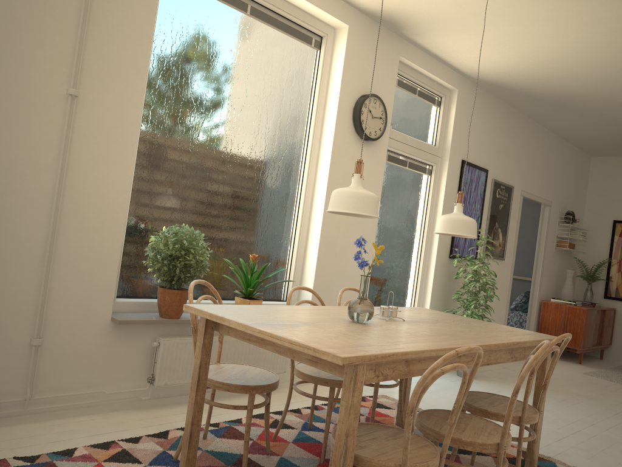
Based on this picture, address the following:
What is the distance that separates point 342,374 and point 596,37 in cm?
361

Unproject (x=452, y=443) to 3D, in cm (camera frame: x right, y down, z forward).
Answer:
(54, 82, 206)

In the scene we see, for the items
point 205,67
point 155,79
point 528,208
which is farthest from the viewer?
point 528,208

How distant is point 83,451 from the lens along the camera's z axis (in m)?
2.44

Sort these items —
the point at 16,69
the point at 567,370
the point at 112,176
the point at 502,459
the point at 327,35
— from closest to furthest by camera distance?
the point at 502,459, the point at 16,69, the point at 112,176, the point at 327,35, the point at 567,370

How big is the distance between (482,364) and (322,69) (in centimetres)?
265

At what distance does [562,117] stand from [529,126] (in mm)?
375

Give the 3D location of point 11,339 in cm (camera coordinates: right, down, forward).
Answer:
(-145, 53, 260)

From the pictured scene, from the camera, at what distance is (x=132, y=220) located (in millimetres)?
3179

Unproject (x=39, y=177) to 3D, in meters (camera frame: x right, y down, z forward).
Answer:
(-1.33, -0.26, 2.63)

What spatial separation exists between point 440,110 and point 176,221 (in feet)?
10.00

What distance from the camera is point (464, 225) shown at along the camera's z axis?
2.79m

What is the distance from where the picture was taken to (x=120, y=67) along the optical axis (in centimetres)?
287

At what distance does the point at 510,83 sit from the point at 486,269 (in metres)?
1.86

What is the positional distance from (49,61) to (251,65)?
1418 mm

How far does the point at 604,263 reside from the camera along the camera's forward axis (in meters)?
7.57

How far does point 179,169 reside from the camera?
3.37 m

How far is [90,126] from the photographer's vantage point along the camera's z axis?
110 inches

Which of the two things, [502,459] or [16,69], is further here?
[16,69]

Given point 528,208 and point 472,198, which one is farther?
point 528,208

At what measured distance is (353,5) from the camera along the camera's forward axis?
4075mm

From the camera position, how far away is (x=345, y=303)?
3369mm

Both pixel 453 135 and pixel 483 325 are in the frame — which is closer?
pixel 483 325
